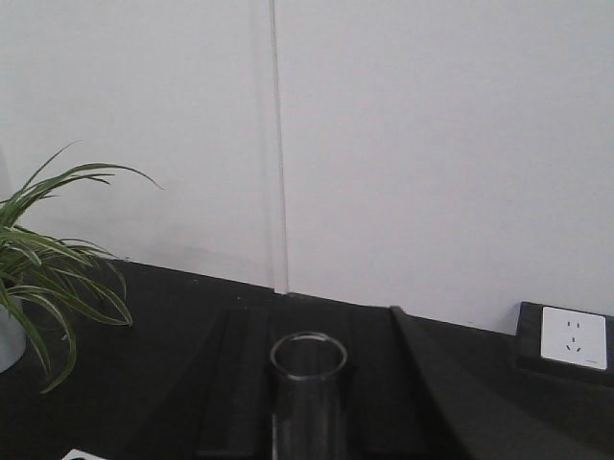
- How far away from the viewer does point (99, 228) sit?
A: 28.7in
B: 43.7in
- B
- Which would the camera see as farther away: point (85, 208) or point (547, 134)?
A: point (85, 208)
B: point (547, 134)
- A
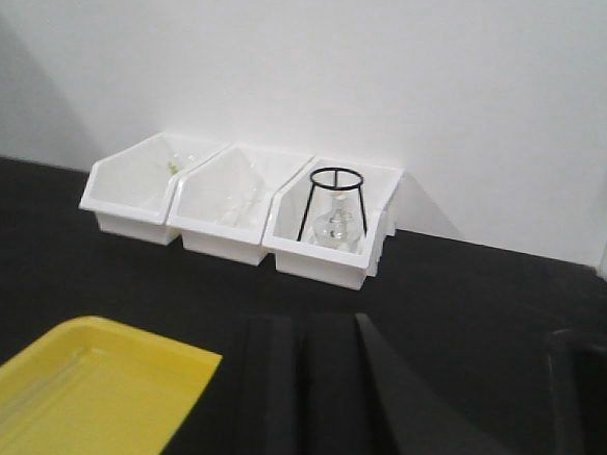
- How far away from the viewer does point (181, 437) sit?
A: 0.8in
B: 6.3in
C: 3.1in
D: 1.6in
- C
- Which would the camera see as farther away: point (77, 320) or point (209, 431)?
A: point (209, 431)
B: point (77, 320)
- B
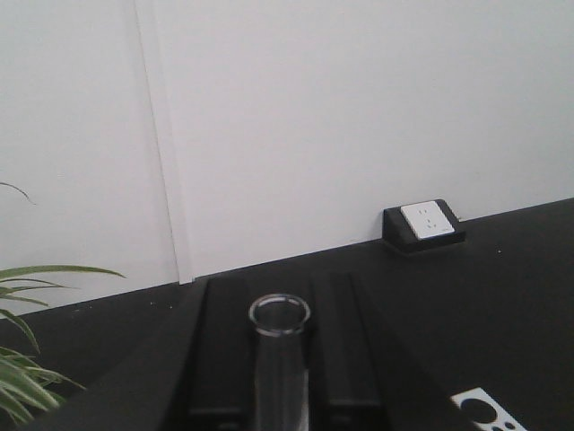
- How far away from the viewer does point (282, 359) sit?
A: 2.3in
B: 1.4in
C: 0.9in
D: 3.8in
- D
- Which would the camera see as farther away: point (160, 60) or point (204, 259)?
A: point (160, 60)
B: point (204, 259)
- B
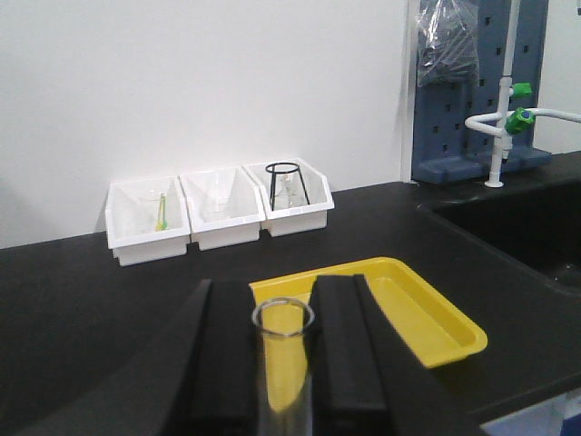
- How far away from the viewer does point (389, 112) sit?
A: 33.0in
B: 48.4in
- B
